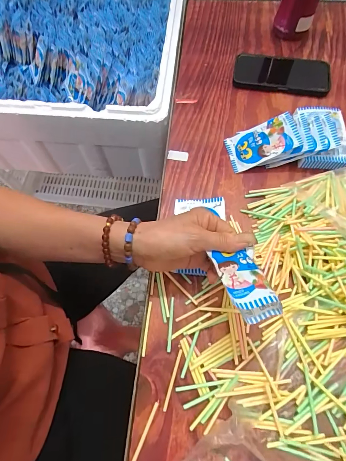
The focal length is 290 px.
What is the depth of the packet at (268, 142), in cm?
44.5
